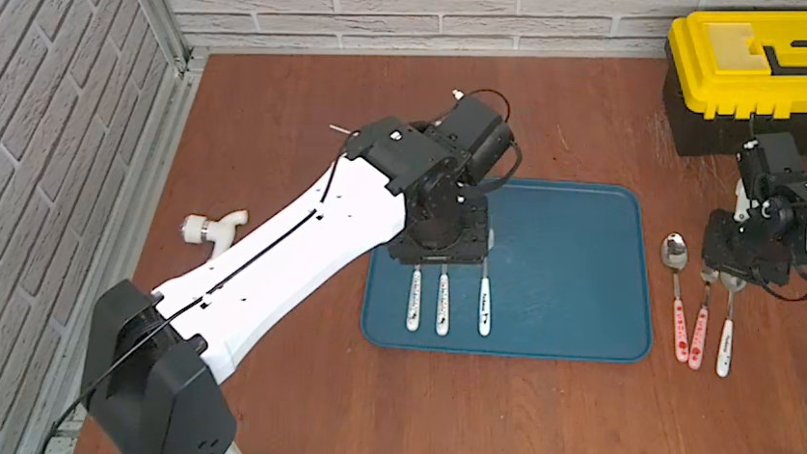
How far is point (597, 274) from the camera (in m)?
0.963
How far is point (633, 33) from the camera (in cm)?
123.1
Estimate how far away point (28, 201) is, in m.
0.856
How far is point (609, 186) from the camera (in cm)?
106.7
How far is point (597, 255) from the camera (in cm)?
98.0
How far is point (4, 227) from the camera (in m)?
0.811
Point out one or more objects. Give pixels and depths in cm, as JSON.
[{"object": "yellow and black toolbox", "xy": [737, 84], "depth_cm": 97.7}]
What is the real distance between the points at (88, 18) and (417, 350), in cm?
65.4
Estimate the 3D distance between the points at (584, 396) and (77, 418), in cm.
62.6
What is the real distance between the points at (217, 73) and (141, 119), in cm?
14.3
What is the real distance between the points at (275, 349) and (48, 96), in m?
0.436
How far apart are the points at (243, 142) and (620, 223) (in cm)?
60.2
